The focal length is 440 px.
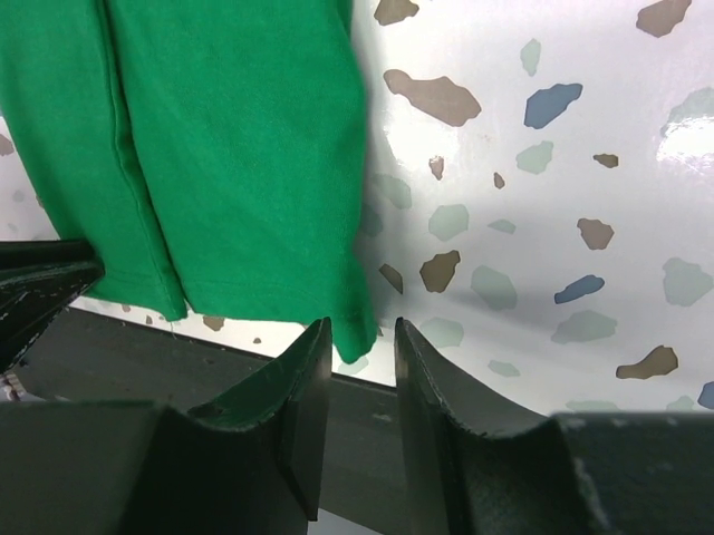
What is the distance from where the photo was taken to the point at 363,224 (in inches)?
6.47

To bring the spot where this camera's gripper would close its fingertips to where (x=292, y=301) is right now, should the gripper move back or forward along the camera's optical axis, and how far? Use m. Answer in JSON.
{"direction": "forward", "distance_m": 0.040}

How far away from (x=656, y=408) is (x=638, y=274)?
111 mm

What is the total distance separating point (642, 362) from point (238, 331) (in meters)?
0.18

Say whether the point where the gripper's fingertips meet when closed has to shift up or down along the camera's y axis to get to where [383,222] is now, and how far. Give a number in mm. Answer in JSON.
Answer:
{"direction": "up", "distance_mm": 37}

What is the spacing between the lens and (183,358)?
27.2 centimetres

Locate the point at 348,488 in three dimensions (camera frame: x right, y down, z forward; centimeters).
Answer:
(-1.0, 12.3, 25.1)

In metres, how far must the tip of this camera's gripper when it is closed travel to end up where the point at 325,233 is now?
0.04

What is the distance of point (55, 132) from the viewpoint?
8.48 inches

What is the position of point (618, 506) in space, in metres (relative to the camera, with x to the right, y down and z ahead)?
(0.017, 0.016, 0.029)

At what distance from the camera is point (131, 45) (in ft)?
0.55

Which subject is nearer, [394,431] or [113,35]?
[113,35]

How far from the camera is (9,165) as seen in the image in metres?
0.26

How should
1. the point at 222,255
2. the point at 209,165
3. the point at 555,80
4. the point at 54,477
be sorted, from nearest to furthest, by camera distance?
the point at 54,477
the point at 555,80
the point at 209,165
the point at 222,255

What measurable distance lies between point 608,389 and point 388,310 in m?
0.08

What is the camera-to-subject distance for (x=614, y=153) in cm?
11.6

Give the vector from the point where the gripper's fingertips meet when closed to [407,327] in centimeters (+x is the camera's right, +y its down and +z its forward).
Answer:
(1.4, -0.2, -2.0)

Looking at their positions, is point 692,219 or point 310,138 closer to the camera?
point 692,219

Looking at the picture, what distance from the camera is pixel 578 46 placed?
10.8cm

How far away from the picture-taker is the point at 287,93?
0.14 meters

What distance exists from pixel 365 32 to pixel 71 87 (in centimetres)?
14.9

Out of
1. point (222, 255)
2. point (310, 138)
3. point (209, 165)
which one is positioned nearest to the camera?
point (310, 138)

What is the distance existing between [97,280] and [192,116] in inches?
5.62

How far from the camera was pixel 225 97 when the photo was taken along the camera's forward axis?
155 millimetres

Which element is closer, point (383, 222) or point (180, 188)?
point (383, 222)

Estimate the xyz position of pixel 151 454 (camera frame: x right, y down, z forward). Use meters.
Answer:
(-0.016, 0.013, 0.032)
